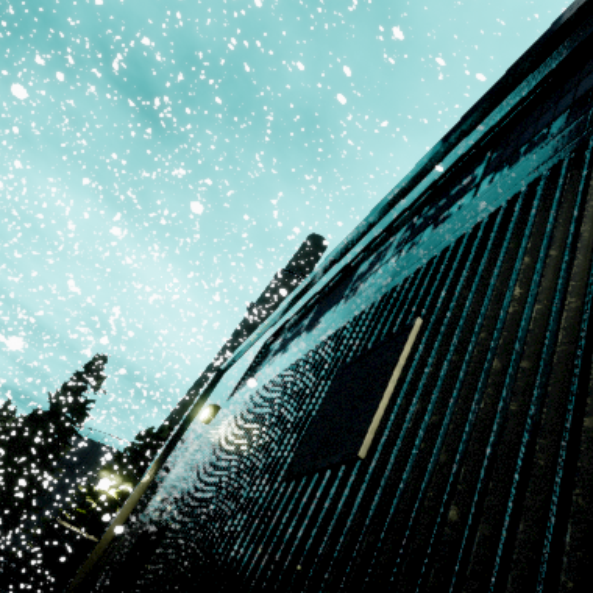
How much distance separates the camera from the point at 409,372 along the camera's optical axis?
105 inches

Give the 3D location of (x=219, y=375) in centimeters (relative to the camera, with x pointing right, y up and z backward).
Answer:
(-189, -204, -1289)

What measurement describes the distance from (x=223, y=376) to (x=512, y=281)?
10893 millimetres

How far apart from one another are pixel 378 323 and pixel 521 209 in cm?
143

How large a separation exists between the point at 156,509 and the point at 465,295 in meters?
6.77

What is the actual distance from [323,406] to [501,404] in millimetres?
1951

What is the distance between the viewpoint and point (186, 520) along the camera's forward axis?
209 inches

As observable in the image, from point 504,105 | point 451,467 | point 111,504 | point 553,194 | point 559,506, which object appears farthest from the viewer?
point 111,504

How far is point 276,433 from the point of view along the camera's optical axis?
14.3 ft

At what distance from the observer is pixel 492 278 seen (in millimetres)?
2532

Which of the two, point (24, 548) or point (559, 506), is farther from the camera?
point (24, 548)

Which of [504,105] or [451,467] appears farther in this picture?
[504,105]

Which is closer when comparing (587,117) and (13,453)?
(587,117)

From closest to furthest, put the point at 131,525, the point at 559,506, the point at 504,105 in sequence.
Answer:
1. the point at 559,506
2. the point at 504,105
3. the point at 131,525

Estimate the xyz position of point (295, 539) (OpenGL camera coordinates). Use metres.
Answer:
(0.00, -1.29, -2.55)

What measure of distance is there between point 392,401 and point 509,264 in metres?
0.95

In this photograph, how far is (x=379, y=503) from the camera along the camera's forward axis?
203cm

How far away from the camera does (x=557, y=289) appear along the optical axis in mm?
1906

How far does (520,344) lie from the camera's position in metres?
1.89

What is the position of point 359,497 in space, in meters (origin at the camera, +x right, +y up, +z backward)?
(0.30, -0.94, -2.23)

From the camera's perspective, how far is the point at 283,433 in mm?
4189

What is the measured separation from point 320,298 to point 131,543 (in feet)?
15.5

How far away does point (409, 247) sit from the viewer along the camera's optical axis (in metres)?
5.25
